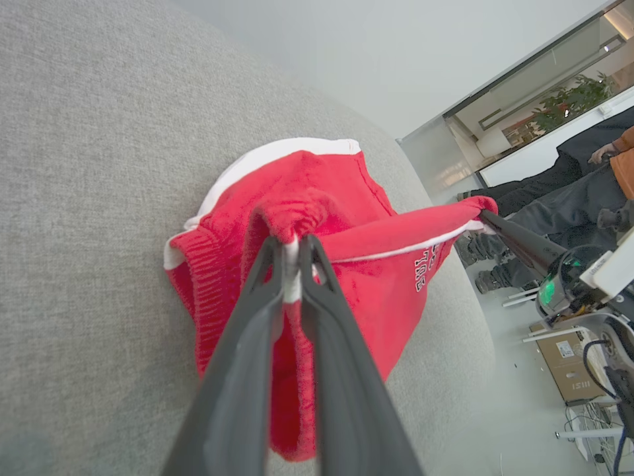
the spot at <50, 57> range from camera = 15.2cm
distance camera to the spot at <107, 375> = 12.2cm
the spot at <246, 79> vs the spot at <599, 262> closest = the spot at <599, 262>
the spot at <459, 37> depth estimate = 84.1cm
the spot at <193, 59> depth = 25.0cm
